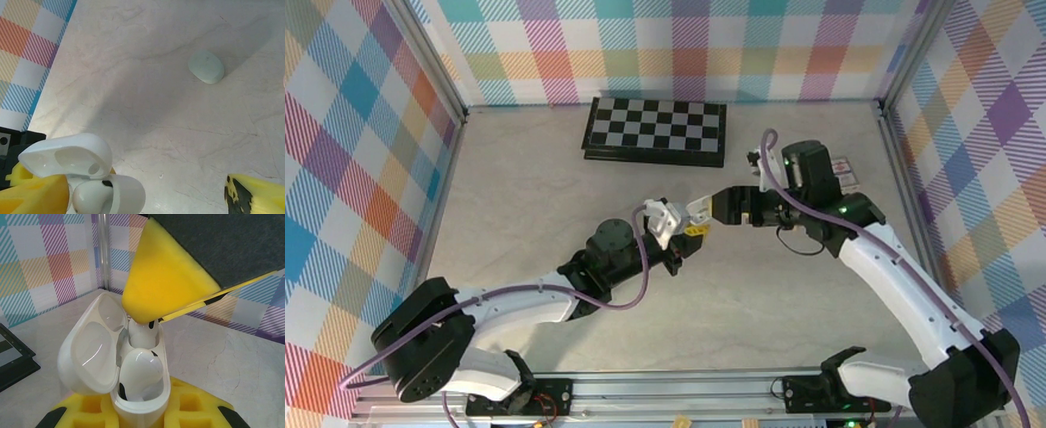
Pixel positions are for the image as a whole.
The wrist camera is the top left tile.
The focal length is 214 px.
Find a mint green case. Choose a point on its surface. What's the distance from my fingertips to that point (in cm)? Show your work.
Where the fingertips would meet: at (145, 185), depth ≈ 9.3 cm
Mint green case: at (206, 67), depth ≈ 32.3 cm
Forward = object depth - fingertip depth = 32.3 - 9.3 = 23.0 cm
Right of the fingertips ≈ 9.4 cm
Down from the fingertips ≈ -9.1 cm
Straight-line distance = √(forward² + right² + down²) = √(23.0² + 9.4² + (-9.1)²) = 26.5 cm
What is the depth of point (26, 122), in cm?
74.2
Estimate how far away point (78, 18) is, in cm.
65.4
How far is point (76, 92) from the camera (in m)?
0.56
